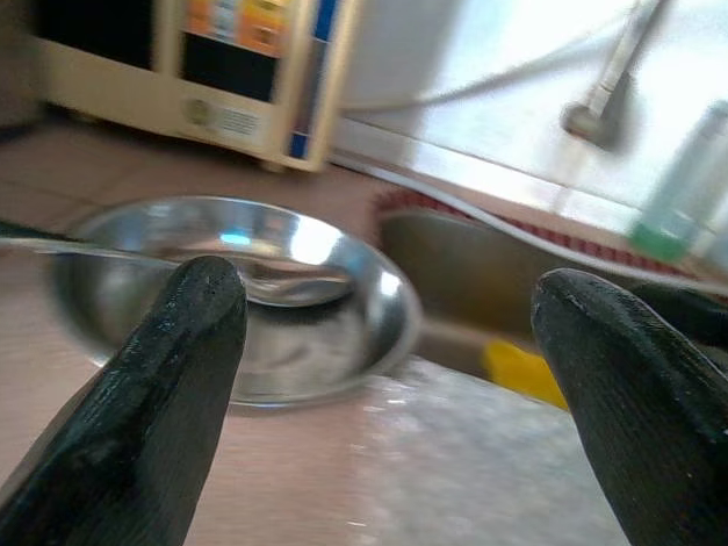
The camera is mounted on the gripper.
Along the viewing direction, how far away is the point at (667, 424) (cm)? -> 6.3 centimeters
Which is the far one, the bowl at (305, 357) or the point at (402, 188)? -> The point at (402, 188)
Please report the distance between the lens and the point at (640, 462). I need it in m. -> 0.068 meters
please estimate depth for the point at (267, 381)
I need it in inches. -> 8.1 inches
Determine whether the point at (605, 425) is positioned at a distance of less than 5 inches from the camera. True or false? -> True
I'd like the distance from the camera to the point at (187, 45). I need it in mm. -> 321 millimeters
